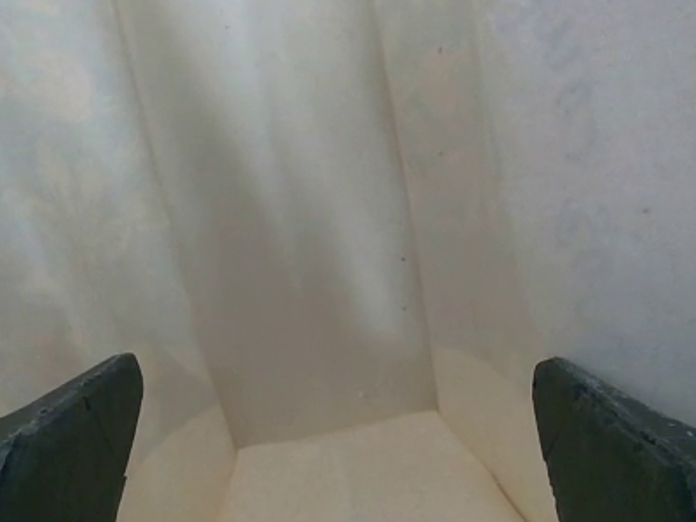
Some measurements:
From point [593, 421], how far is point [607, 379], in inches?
0.8 inches
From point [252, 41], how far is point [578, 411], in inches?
8.2 inches
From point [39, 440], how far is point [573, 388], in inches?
3.8 inches
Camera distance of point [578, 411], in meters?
0.124 meters
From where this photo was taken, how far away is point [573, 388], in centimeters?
13.2 centimeters
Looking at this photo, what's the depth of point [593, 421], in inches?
4.6 inches
